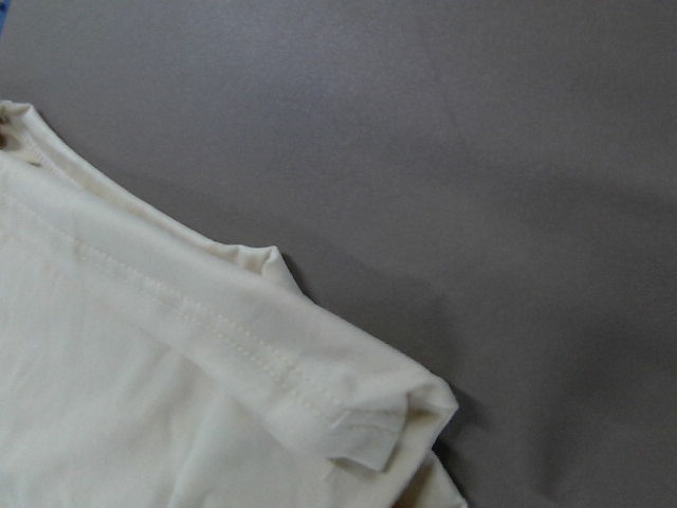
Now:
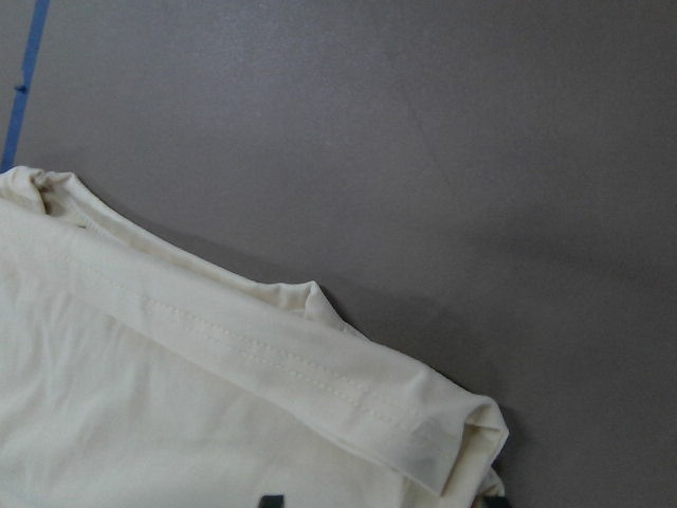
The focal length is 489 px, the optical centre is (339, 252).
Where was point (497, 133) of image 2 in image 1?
[529, 93]
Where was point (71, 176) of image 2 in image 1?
[29, 108]
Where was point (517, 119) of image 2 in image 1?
[555, 77]
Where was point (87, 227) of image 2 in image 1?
[41, 165]
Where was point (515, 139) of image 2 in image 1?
[550, 101]
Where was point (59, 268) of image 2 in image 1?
[5, 209]
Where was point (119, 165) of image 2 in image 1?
[85, 98]
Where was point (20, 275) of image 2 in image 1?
out of view
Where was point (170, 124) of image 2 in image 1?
[149, 55]
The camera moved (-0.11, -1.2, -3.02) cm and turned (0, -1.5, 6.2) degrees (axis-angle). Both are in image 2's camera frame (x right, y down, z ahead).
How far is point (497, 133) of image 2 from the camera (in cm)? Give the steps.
Match in image 1: (529, 93)
Lens distortion: small
Without the rotation = (529, 93) rotated by (0, 1.5, -6.2) degrees = (525, 71)
Disparity in y = 71 − 133 = -62 px
Pixels from centre = 71 − 252 = -181 px
Depth = (focal length × move down − pixels from centre × move ahead) / disparity = (489 × (-1.2) − (-181) × (-3.02)) / (-62) = (-586.8 − 546.62) / (-62) = -1133.42 / (-62) = 18.3 cm
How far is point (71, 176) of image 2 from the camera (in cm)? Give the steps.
Match in image 1: (29, 108)
Lens distortion: small
Without the rotation = (29, 108) rotated by (0, 1.5, -6.2) degrees = (33, 143)
Disparity in x = 33 − 71 = -38 px
Pixels from centre = 33 − 339 = -306 px
Depth = (focal length × move right − pixels from centre × move ahead) / disparity = (489 × (-0.11) − (-306) × (-3.02)) / (-38) = (-53.79 − 924.12) / (-38) = -977.91 / (-38) = 25.7 cm
